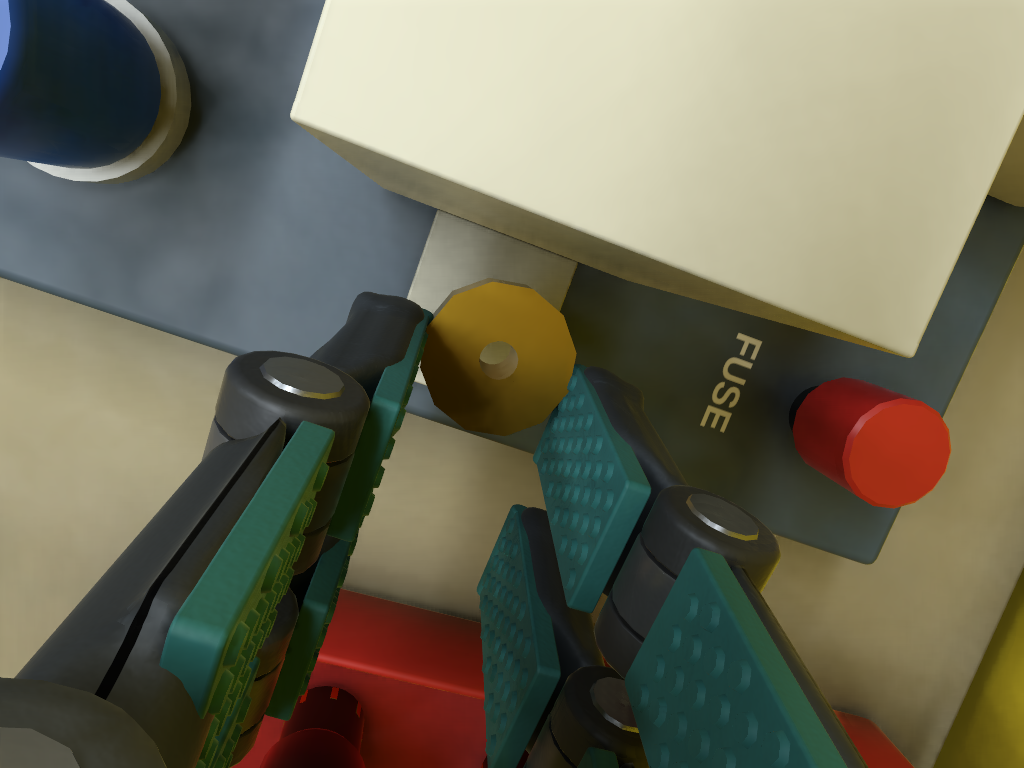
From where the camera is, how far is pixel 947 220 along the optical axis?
0.075 metres

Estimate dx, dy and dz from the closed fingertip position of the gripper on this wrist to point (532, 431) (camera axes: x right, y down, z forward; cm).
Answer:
(1.5, -0.8, 7.1)

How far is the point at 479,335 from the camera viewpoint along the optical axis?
13.2 cm

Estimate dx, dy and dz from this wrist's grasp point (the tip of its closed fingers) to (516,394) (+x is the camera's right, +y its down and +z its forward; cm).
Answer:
(1.0, -1.8, 0.8)

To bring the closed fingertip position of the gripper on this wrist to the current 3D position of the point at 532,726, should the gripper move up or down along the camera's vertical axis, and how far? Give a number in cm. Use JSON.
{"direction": "down", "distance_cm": 2.8}

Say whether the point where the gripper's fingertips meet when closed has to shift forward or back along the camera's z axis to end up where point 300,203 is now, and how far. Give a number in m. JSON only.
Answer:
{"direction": "forward", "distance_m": 0.054}

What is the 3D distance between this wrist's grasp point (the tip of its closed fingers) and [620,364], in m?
0.082

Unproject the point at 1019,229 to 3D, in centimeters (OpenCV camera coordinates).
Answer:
(13.1, -4.0, 20.0)

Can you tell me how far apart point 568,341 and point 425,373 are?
2.5cm

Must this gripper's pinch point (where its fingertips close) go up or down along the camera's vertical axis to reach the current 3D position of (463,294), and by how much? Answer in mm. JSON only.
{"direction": "up", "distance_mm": 35}

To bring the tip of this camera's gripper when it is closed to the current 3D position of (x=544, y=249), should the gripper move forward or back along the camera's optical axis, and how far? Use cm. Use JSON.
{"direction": "forward", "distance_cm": 5.9}

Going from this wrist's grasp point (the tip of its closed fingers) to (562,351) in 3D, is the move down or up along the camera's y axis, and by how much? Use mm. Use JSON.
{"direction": "up", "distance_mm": 26}

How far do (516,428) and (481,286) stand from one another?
0.026m

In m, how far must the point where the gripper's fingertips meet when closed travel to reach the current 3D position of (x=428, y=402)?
0.069

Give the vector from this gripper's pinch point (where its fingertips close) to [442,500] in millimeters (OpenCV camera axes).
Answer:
(-14, 19, 130)

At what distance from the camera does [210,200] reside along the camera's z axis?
180 mm

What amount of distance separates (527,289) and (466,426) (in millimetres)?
26

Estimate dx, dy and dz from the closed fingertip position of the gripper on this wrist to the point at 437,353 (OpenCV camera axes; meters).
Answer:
(-0.003, -0.025, 0.005)

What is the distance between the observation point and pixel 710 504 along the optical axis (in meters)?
0.095

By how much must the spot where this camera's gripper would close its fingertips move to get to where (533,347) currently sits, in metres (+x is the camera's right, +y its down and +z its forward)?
(0.013, -0.026, 0.006)
